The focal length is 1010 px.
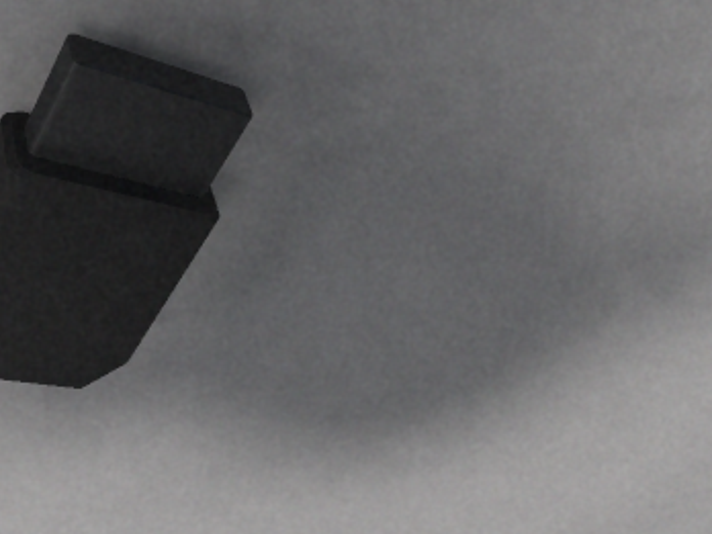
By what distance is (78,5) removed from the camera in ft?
0.297

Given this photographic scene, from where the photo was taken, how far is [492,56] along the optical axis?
0.359 ft

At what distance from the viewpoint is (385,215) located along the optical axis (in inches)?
4.82

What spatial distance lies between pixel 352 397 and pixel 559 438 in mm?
48

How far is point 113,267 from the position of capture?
10.1cm

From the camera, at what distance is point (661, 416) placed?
184 mm

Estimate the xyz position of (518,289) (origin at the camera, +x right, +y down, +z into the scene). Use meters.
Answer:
(0.023, 0.003, 0.142)

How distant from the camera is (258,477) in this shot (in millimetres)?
157

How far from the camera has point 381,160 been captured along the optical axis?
116mm

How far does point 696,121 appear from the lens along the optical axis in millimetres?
127

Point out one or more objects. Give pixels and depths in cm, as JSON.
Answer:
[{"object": "plug", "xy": [82, 217], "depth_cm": 9.5}]

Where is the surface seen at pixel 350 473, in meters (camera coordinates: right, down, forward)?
(-0.001, 0.034, 0.164)
